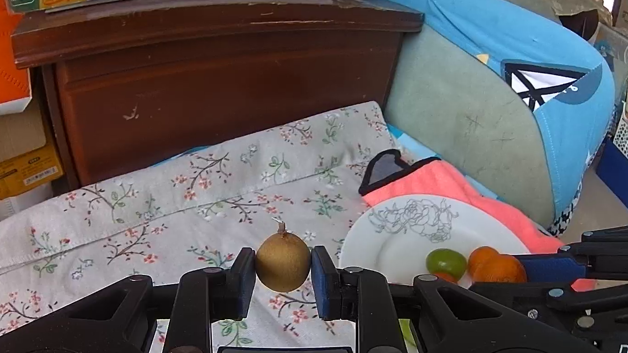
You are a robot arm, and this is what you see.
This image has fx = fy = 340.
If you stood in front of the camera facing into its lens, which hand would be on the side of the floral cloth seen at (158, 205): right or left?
right
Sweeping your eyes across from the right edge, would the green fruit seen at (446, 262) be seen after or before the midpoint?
before
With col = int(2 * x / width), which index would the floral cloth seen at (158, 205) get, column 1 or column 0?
column 0
